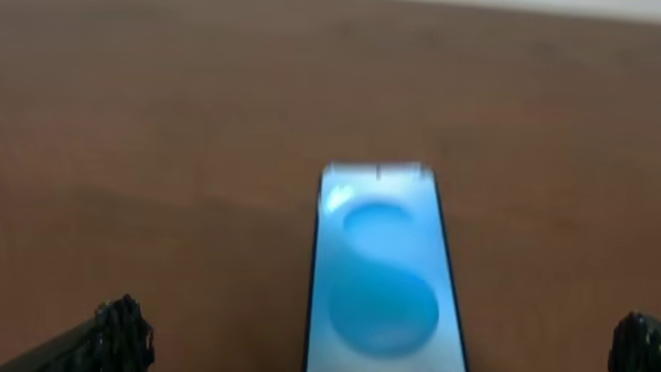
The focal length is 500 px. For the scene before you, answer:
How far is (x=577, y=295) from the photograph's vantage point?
0.26 metres

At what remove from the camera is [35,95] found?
38.6 cm

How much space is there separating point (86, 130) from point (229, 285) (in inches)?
6.82

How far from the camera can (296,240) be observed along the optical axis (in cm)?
28.8

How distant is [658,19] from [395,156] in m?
0.43

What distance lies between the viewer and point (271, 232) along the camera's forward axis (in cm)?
29.2

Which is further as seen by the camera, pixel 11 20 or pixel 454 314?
pixel 11 20

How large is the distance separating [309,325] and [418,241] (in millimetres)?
77

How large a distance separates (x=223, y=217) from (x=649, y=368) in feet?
0.82

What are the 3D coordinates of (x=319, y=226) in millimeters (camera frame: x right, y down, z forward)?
(-6, 23, 286)

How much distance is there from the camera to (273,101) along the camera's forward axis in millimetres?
391

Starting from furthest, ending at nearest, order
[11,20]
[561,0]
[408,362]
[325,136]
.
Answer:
1. [561,0]
2. [11,20]
3. [325,136]
4. [408,362]

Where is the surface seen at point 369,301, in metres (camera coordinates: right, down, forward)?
(0.020, 0.057, 0.249)

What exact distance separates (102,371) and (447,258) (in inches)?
8.11

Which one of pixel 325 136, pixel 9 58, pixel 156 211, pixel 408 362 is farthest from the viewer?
pixel 9 58

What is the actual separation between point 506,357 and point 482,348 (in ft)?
0.04

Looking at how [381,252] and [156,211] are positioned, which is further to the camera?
[156,211]

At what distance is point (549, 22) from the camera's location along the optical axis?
52.4 cm

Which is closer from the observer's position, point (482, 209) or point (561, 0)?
point (482, 209)

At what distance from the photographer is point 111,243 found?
0.934 ft

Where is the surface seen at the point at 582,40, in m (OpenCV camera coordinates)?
(0.266, -0.153, 0.491)

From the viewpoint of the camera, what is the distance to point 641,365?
0.08 m

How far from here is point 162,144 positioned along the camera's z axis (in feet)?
1.15
